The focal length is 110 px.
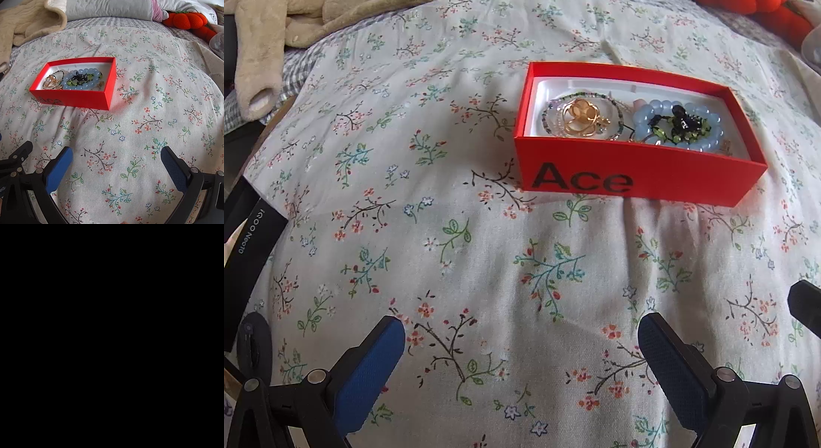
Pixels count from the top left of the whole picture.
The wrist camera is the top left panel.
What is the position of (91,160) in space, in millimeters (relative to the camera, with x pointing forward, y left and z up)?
(159, 33, -78)

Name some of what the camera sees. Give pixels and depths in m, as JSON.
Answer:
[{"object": "bed", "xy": [173, 103], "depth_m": 0.207}]

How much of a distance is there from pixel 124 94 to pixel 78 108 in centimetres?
9.8

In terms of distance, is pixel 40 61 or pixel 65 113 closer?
pixel 65 113

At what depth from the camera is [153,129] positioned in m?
0.183

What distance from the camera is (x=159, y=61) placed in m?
0.275

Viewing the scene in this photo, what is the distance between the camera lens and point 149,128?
185 mm

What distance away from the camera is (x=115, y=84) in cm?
23.8

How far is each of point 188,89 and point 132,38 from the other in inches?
11.29

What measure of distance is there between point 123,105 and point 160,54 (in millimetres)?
279

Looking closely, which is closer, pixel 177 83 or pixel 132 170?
pixel 132 170

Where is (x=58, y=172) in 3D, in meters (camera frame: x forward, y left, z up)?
(0.069, 0.044, -0.048)

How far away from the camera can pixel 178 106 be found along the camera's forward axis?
0.202 meters

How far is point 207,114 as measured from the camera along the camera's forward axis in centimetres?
18.6

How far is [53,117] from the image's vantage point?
0.212m

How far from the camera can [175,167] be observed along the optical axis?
6.8cm

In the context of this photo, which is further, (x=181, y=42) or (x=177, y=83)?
(x=181, y=42)

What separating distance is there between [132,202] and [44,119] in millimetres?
238
